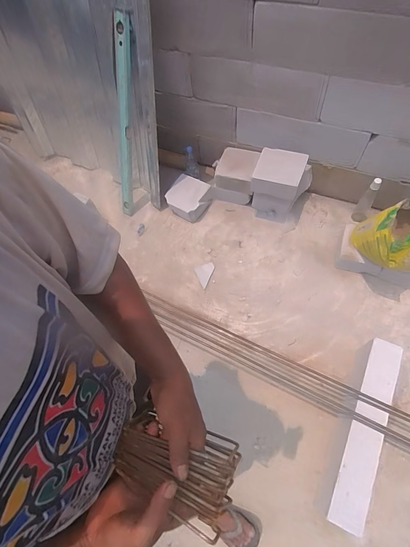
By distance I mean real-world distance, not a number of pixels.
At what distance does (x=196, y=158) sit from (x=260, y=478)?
1838 mm

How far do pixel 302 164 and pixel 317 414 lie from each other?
3.948 ft

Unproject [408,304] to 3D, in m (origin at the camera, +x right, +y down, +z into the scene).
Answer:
(1.013, 0.153, 1.501)

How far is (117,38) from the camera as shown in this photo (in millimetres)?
1464

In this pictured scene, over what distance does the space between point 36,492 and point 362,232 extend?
153.6 cm

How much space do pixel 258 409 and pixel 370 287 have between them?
83.5cm

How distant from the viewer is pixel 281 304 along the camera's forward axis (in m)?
1.545

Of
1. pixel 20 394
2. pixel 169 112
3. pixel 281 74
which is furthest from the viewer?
pixel 169 112

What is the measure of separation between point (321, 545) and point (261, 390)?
562mm

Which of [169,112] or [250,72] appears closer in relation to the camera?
[250,72]

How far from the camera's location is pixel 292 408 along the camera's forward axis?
1329mm

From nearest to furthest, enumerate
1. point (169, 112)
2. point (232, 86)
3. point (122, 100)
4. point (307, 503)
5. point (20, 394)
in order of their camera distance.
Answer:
point (20, 394) → point (307, 503) → point (232, 86) → point (122, 100) → point (169, 112)

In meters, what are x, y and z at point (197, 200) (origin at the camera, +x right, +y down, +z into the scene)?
(-0.048, -0.441, 1.832)

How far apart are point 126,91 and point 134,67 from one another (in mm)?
169

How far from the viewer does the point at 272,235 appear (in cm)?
178.0

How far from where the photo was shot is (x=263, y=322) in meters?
1.525

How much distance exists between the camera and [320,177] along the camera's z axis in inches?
69.67

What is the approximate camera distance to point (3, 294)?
0.228 meters

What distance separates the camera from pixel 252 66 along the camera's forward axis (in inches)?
56.36

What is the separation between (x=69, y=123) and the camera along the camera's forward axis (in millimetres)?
2100

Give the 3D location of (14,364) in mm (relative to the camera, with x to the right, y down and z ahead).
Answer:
(-144, 68, 228)

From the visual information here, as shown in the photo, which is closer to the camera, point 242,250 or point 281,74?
point 281,74
